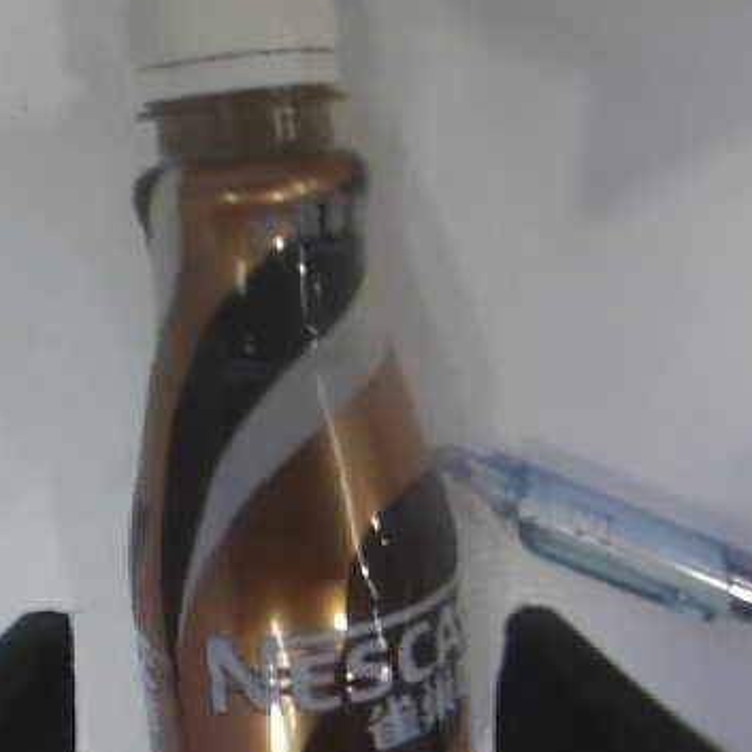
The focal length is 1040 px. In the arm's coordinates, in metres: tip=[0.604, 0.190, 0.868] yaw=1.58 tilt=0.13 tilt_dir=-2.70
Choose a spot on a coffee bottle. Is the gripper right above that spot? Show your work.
Coffee bottle: pixel (299, 574)
Where the gripper would land: (297, 566)
Error right in the image ≈ 0.000 m
Error up in the image ≈ -0.002 m
Image right, in the arm's axes = (cos(yaw), sin(yaw)) = (cos(1.58), sin(1.58)) = (-0.009, 1.000)
Image up, in the arm's axes = (-sin(yaw), cos(yaw)) = (-1.000, -0.009)
Move = error right × image right + error up × image up = 0.000 × (-0.009, 1.000) + (-0.002) × (-1.000, -0.009) = (0.002, 0.000) m
New position = tip + move = (0.604, 0.190) + (0.002, 0.000) = (0.606, 0.190) m
Length of the move = √(0.002² + 0.000²) = 0.002 m
Lined up (within 0.02 m)? 0.002 < 0.02, so yes
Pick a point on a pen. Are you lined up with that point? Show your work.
Pen: pixel (714, 574)
Where the gripper would land: (297, 566)
Error right in the image ≈ 0.079 m
Error up in the image ≈ -0.020 m
Image right, in the arm's axes = (cos(yaw), sin(yaw)) = (cos(1.58), sin(1.58)) = (-0.009, 1.000)
Image up, in the arm's axes = (-sin(yaw), cos(yaw)) = (-1.000, -0.009)
Move = error right × image right + error up × image up = 0.079 × (-0.009, 1.000) + (-0.020) × (-1.000, -0.009) = (0.019, 0.079) m
New position = tip + move = (0.604, 0.190) + (0.019, 0.079) = (0.623, 0.269) m
Length of the move = √(0.019² + 0.079²) = 0.081 m
Lined up (within 0.02 m)? 0.081 ≥ 0.02, so no
